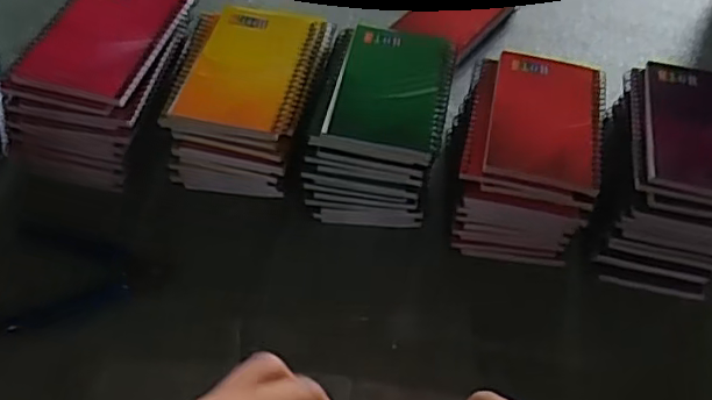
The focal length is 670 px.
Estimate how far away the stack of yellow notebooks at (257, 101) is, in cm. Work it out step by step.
Opposite edges: (264, 9), (206, 191)
Real size ≈ 15.5 cm
Apparent size = √((264 − 206)² + (191 − 9)²) = 191 px
Depth = focal length × real size / apparent size = 670 × 15.5 / 191 = 54.4 cm
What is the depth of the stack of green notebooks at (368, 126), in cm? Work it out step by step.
Opposite edges: (392, 29), (360, 226)
Real size ≈ 16.0 cm
Apparent size = √((392 − 360)² + (226 − 29)²) = 200 px
Depth = focal length × real size / apparent size = 670 × 16.0 / 200 = 53.6 cm
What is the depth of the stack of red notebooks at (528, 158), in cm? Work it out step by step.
Opposite edges: (543, 57), (519, 262)
Real size ≈ 16.2 cm
Apparent size = √((543 − 519)² + (262 − 57)²) = 206 px
Depth = focal length × real size / apparent size = 670 × 16.2 / 206 = 52.7 cm
